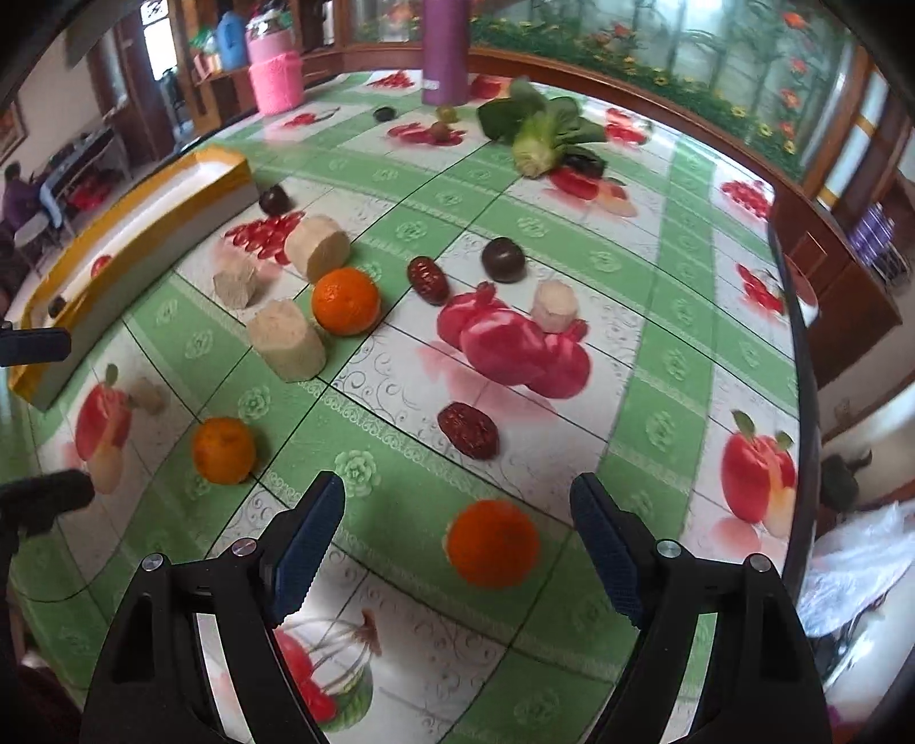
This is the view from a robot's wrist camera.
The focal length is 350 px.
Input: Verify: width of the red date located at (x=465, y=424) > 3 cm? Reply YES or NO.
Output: NO
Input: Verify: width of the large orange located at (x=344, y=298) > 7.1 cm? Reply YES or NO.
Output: NO
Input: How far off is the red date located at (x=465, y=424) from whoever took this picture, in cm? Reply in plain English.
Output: The picture puts the red date located at (x=465, y=424) at a depth of 14.8 cm.
